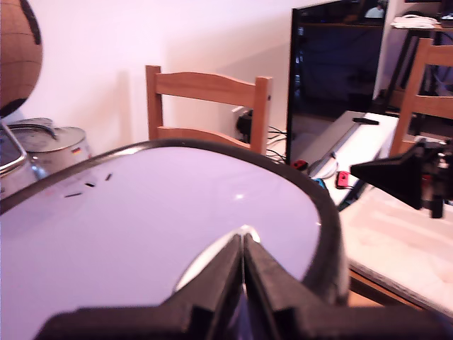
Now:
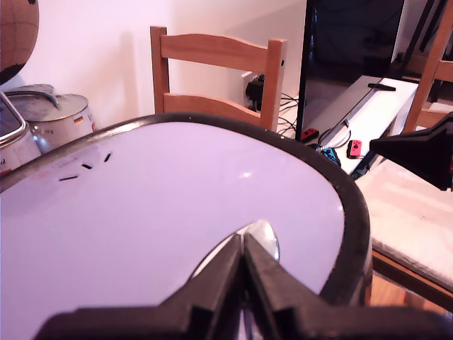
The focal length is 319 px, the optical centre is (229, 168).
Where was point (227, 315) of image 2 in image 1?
on the gripper
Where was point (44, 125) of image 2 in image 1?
[42, 155]
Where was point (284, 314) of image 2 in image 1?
on the gripper
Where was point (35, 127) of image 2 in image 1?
[34, 157]
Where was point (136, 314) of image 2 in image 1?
on the gripper
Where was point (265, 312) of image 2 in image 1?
on the gripper
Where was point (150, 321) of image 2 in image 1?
on the gripper
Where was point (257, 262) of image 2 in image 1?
on the gripper
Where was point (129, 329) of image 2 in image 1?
on the gripper
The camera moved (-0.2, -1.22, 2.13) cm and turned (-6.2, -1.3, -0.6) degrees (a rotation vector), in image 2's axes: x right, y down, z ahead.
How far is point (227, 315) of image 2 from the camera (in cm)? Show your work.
In image 1: it moves with the camera, so can't triangulate
Depth by eye ~ 9.0 cm
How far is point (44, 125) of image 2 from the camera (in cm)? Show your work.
In image 1: (42, 155)
Lens distortion: small
Corrected for the turn = (42, 155) rotated by (6.2, 1.3, 0.6) degrees = (50, 119)
Disparity in x = 50 - 44 = 6 px, too small to triangulate
Depth by eye ~ 44.4 cm
